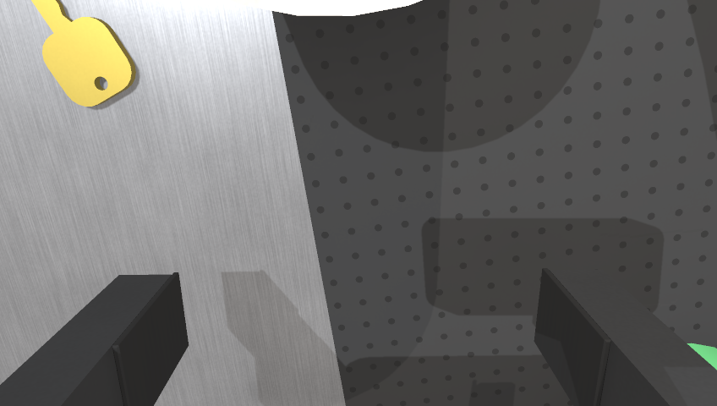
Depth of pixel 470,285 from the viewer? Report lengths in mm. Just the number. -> 165
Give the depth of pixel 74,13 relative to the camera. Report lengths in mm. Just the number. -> 138
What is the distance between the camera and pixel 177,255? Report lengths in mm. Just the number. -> 162
